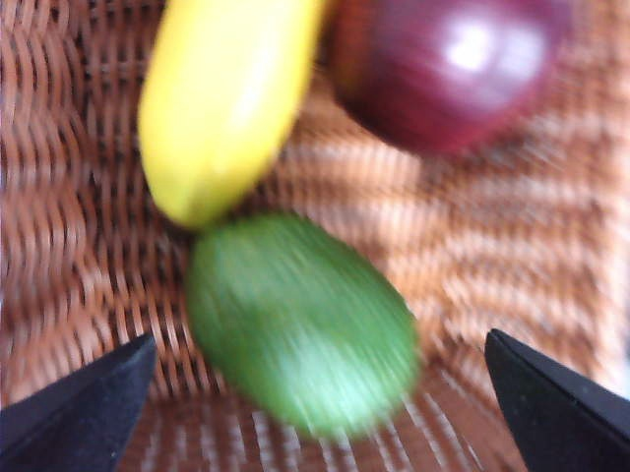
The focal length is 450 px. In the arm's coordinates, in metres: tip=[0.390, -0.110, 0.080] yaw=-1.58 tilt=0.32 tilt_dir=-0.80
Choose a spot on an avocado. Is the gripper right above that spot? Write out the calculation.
Avocado: pixel (300, 324)
Going straight down, the gripper lands at: (326, 343)
Gap right in the picture ≈ -0.008 m
Gap up in the picture ≈ 0.007 m
Picture right, in the arm's axes = (cos(yaw), sin(yaw)) = (cos(-1.58), sin(-1.58)) = (-0.009, -1.000)
Picture up, in the arm's axes = (-sin(yaw), cos(yaw)) = (1.000, -0.009)
Move = gap right × picture right + gap up × picture up = -0.008 × (-0.009, -1.000) + 0.007 × (1.000, -0.009) = (0.007, 0.008) m
New position = tip + move = (0.390, -0.110) + (0.007, 0.008) = (0.397, -0.102) m
Length of the move = √(0.007² + 0.008²) = 0.011 m
Lined up (within 0.02 m)? 0.011 < 0.02, so yes
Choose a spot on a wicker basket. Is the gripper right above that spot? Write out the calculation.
Wicker basket: pixel (491, 226)
Going straight down, the gripper lands at: (326, 343)
Gap right in the picture ≈ 0.072 m
Gap up in the picture ≈ 0.027 m
Picture right, in the arm's axes = (cos(yaw), sin(yaw)) = (cos(-1.58), sin(-1.58)) = (-0.009, -1.000)
Picture up, in the arm's axes = (-sin(yaw), cos(yaw)) = (1.000, -0.009)
Move = gap right × picture right + gap up × picture up = 0.072 × (-0.009, -1.000) + 0.027 × (1.000, -0.009) = (0.026, -0.072) m
New position = tip + move = (0.390, -0.110) + (0.026, -0.072) = (0.416, -0.182) m
Length of the move = √(0.026² + (-0.072)²) = 0.077 m
Lined up (within 0.02 m)? 0.077 ≥ 0.02, so no
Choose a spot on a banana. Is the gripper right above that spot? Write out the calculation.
Banana: pixel (221, 88)
Going straight down, the gripper lands at: (326, 343)
Gap right in the picture ≈ -0.026 m
Gap up in the picture ≈ 0.069 m
Picture right, in the arm's axes = (cos(yaw), sin(yaw)) = (cos(-1.58), sin(-1.58)) = (-0.009, -1.000)
Picture up, in the arm's axes = (-sin(yaw), cos(yaw)) = (1.000, -0.009)
Move = gap right × picture right + gap up × picture up = -0.026 × (-0.009, -1.000) + 0.069 × (1.000, -0.009) = (0.069, 0.025) m
New position = tip + move = (0.390, -0.110) + (0.069, 0.025) = (0.459, -0.085) m
Length of the move = √(0.069² + 0.025²) = 0.073 m
Lined up (within 0.02 m)? 0.073 ≥ 0.02, so no
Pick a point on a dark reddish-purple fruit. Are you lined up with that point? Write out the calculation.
Dark reddish-purple fruit: pixel (448, 64)
Going straight down, the gripper lands at: (326, 343)
Gap right in the picture ≈ 0.028 m
Gap up in the picture ≈ 0.073 m
Picture right, in the arm's axes = (cos(yaw), sin(yaw)) = (cos(-1.58), sin(-1.58)) = (-0.009, -1.000)
Picture up, in the arm's axes = (-sin(yaw), cos(yaw)) = (1.000, -0.009)
Move = gap right × picture right + gap up × picture up = 0.028 × (-0.009, -1.000) + 0.073 × (1.000, -0.009) = (0.073, -0.029) m
New position = tip + move = (0.390, -0.110) + (0.073, -0.029) = (0.463, -0.139) m
Length of the move = √(0.073² + (-0.029)²) = 0.079 m
Lined up (within 0.02 m)? 0.079 ≥ 0.02, so no
